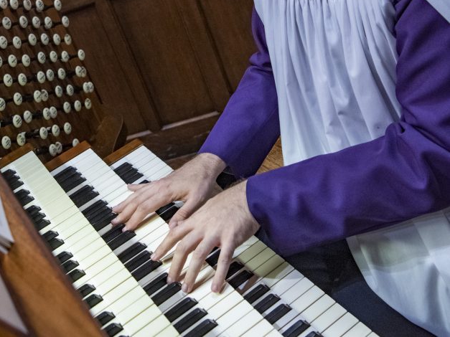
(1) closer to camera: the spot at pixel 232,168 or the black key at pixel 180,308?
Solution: The black key at pixel 180,308.
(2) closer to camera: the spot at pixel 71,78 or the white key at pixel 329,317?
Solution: The white key at pixel 329,317.
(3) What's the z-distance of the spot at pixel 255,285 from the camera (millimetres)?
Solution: About 1496 millimetres.
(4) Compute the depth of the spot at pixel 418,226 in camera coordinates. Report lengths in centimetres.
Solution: About 157.0 centimetres.
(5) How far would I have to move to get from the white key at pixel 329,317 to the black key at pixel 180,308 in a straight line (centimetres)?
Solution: About 21.6 centimetres.
